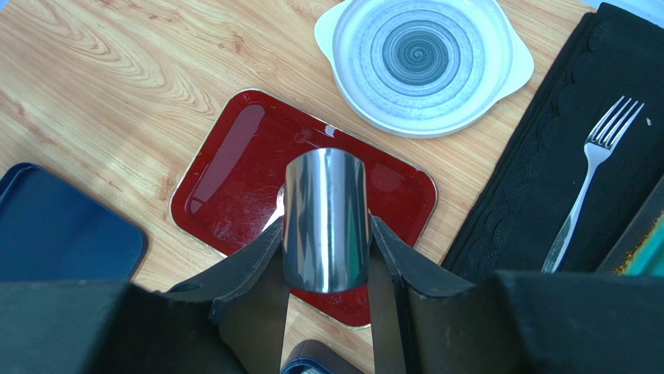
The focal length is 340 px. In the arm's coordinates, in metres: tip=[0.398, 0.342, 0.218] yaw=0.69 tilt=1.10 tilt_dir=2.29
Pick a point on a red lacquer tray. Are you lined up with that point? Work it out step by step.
Red lacquer tray: at (263, 133)
Where the gripper would land if lowered straight down: (326, 224)
Gap right in the picture: about -0.081 m
Gap up in the picture: about 0.117 m
Picture right, in the arm's axes = (cos(yaw), sin(yaw)) = (cos(0.69), sin(0.69)) = (0.771, 0.637)
Picture up, in the arm's axes = (-sin(yaw), cos(yaw)) = (-0.637, 0.771)
Move = gap right * picture right + gap up * picture up = -0.081 * (0.771, 0.637) + 0.117 * (-0.637, 0.771) = (-0.137, 0.039) m
Target = tip + move = (0.398, 0.342) + (-0.137, 0.039) = (0.261, 0.381) m
Distance to move = sqrt((-0.137)^2 + 0.039^2) = 0.142 m
Lined up (within 0.02 m)? 0.142 >= 0.02, so no
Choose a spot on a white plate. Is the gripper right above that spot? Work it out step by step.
White plate: at (429, 57)
Where the gripper would land if lowered straight down: (326, 224)
Gap right in the picture: about 0.099 m
Gap up in the picture: about 0.193 m
Picture right, in the arm's axes = (cos(yaw), sin(yaw)) = (cos(0.69), sin(0.69)) = (0.771, 0.637)
Picture up, in the arm's axes = (-sin(yaw), cos(yaw)) = (-0.637, 0.771)
Move = gap right * picture right + gap up * picture up = 0.099 * (0.771, 0.637) + 0.193 * (-0.637, 0.771) = (-0.047, 0.212) m
Target = tip + move = (0.398, 0.342) + (-0.047, 0.212) = (0.351, 0.554) m
Distance to move = sqrt((-0.047)^2 + 0.212^2) = 0.217 m
Lined up (within 0.02 m)? 0.217 >= 0.02, so no
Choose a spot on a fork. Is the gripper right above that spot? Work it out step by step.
Fork: at (607, 133)
Where the gripper would land if lowered straight down: (326, 224)
Gap right in the picture: about 0.269 m
Gap up in the picture: about 0.104 m
Picture right, in the arm's axes = (cos(yaw), sin(yaw)) = (cos(0.69), sin(0.69)) = (0.771, 0.637)
Picture up, in the arm's axes = (-sin(yaw), cos(yaw)) = (-0.637, 0.771)
Move = gap right * picture right + gap up * picture up = 0.269 * (0.771, 0.637) + 0.104 * (-0.637, 0.771) = (0.141, 0.252) m
Target = tip + move = (0.398, 0.342) + (0.141, 0.252) = (0.539, 0.594) m
Distance to move = sqrt(0.141^2 + 0.252^2) = 0.289 m
Lined up (within 0.02 m)? 0.289 >= 0.02, so no
